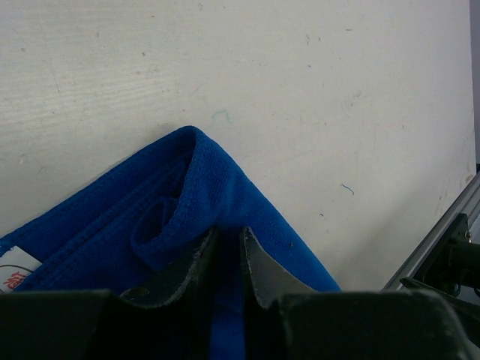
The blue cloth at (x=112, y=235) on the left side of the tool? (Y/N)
Y

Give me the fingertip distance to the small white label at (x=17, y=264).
89mm

